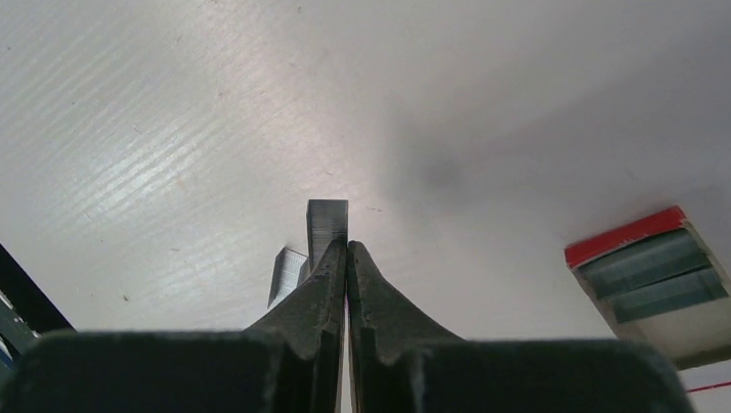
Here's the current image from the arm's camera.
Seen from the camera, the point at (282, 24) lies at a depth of 0.152 m.
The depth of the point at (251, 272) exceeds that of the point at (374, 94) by 0.059 m.
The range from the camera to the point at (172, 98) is 0.180 m.
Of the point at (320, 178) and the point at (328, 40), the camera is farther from the point at (320, 178).
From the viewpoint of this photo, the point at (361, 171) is 0.170 m away.
